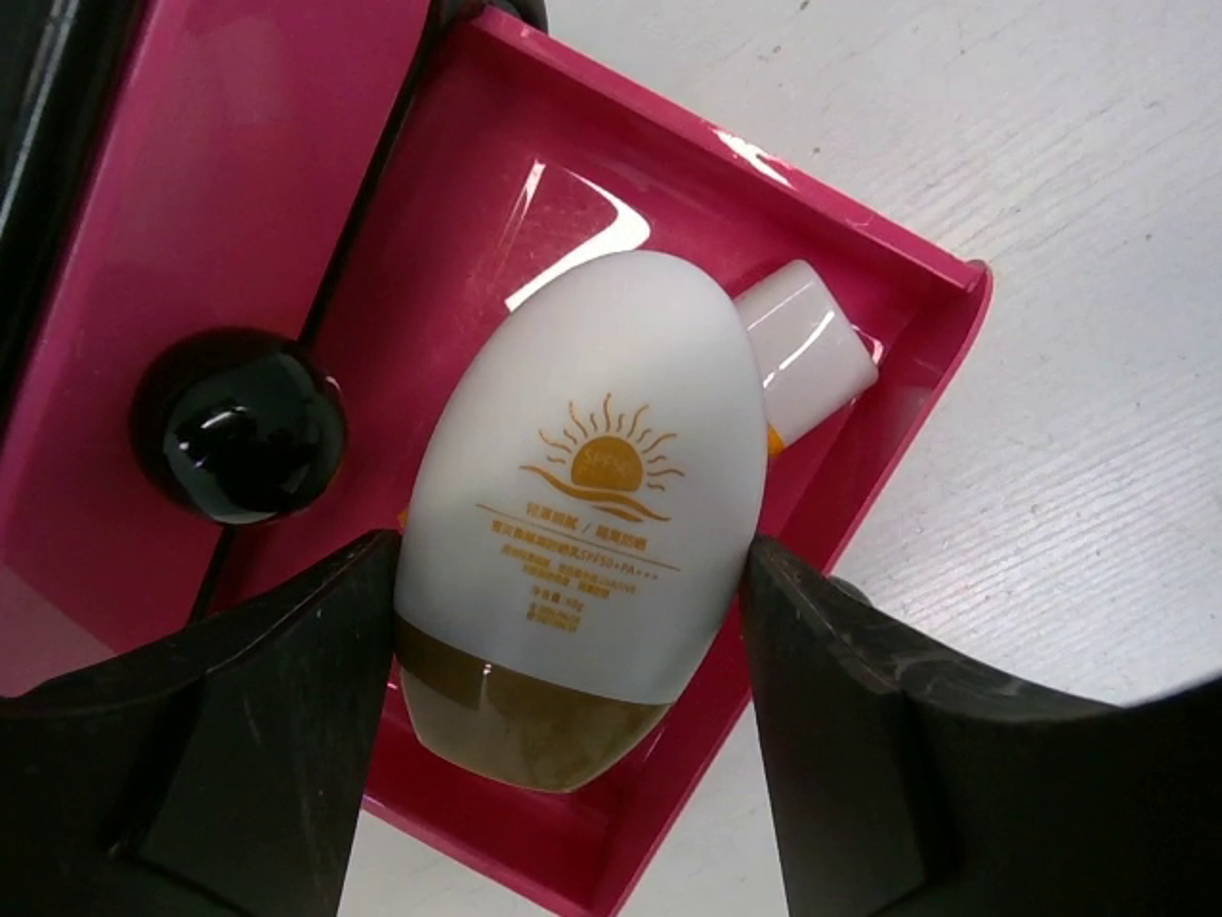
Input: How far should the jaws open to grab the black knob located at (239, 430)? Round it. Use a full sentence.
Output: The black knob located at (239, 430) has a width of 0.03 m.
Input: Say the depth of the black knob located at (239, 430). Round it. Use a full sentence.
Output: From where the picture was taken, the black knob located at (239, 430) is about 0.11 m away.
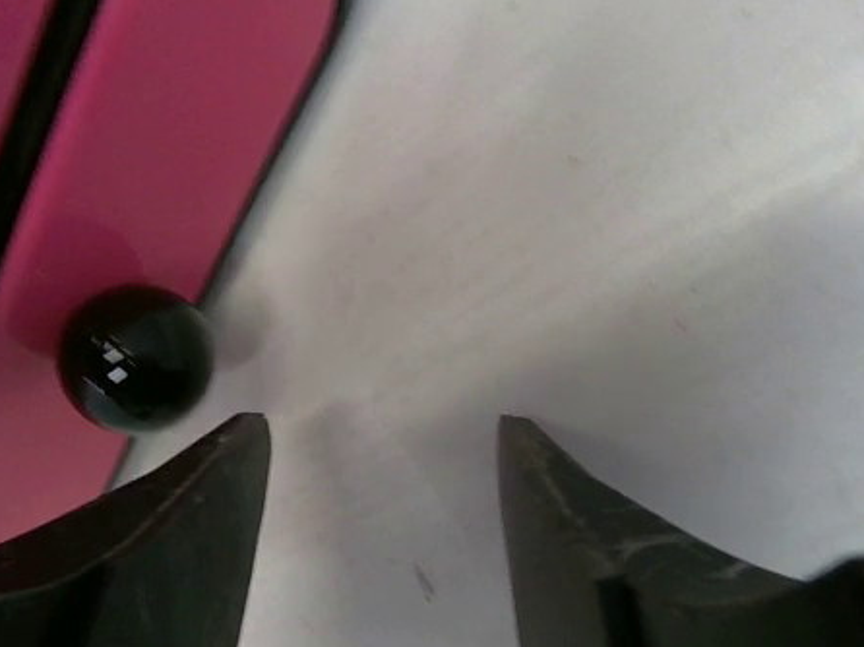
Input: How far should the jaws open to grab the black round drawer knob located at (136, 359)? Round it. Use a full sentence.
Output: The black round drawer knob located at (136, 359) has a width of 0.03 m.
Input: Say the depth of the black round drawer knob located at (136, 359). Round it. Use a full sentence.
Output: From where the picture was taken, the black round drawer knob located at (136, 359) is about 0.14 m away.
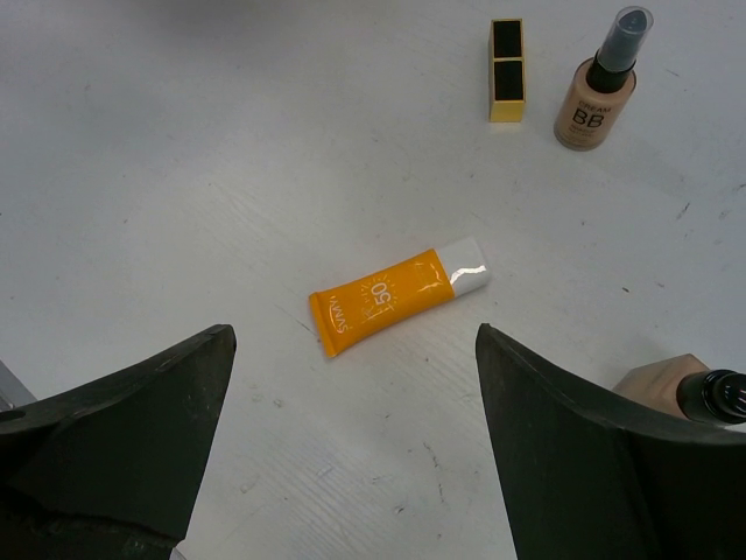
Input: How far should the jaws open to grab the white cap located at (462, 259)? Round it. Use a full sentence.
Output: The white cap located at (462, 259) has a width of 0.03 m.
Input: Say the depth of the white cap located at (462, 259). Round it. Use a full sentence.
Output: From where the picture was taken, the white cap located at (462, 259) is about 0.29 m away.
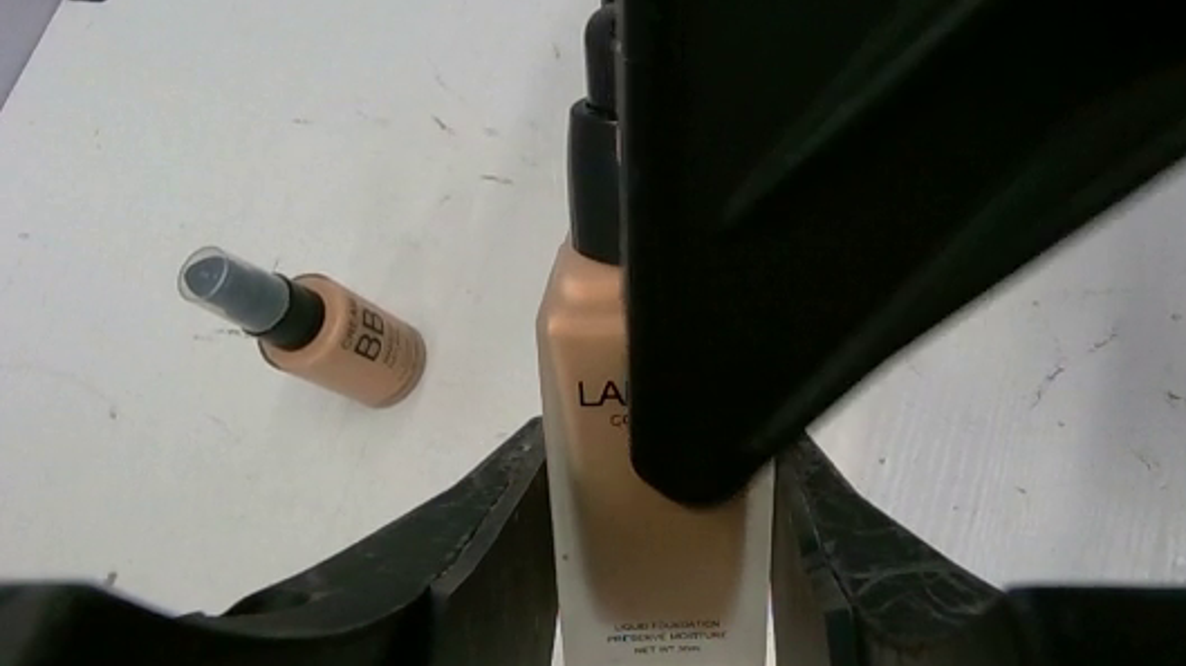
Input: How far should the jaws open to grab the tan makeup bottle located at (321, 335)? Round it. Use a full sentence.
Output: The tan makeup bottle located at (321, 335) has a width of 0.03 m.
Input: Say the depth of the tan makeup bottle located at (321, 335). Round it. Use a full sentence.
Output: From where the picture was taken, the tan makeup bottle located at (321, 335) is about 0.30 m away.
